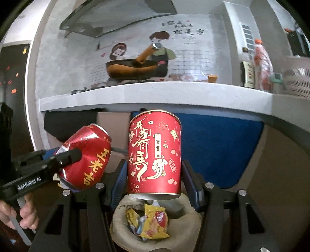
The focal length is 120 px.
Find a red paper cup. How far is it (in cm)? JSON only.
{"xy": [155, 159], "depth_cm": 9.8}
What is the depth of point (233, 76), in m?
0.61
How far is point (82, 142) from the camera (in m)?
0.15
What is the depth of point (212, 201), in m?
0.06
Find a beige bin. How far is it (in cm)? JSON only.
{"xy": [120, 219], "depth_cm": 24.4}
